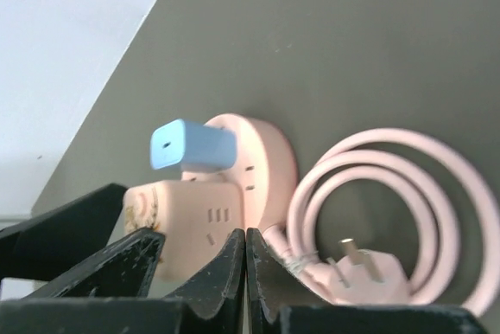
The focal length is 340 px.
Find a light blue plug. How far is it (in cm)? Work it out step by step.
Location: (201, 148)
Edges: (150, 143), (235, 149)
Apparent span = sqrt((235 - 150)^2 + (149 - 143)^2) = 85 px
True span: about 5.8 cm
Depth = focal length * true span / apparent span = 340 * 5.8 / 85 = 23.2 cm
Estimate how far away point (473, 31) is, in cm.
15.9
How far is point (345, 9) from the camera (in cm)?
21.2
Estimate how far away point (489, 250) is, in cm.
14.6
